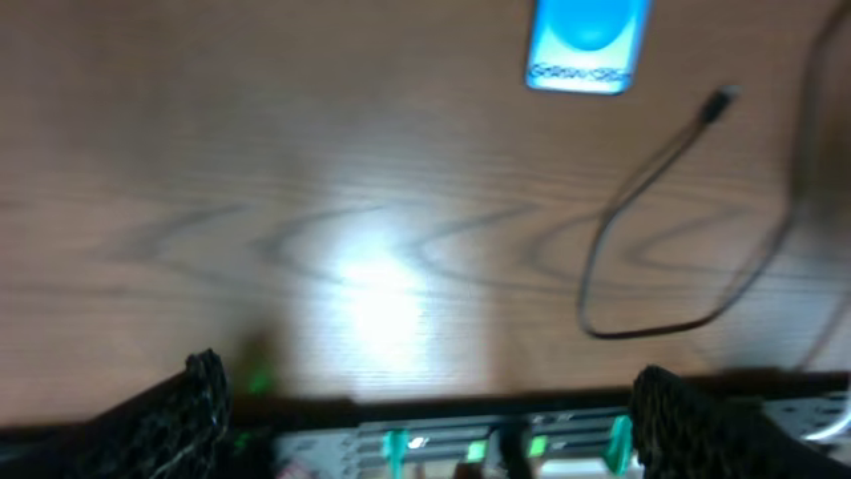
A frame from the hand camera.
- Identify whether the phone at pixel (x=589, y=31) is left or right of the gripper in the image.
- right
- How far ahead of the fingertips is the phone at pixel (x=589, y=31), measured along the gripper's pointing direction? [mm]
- 248 mm
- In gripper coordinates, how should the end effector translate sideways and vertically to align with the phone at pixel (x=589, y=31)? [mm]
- right 108 mm, up 71 mm
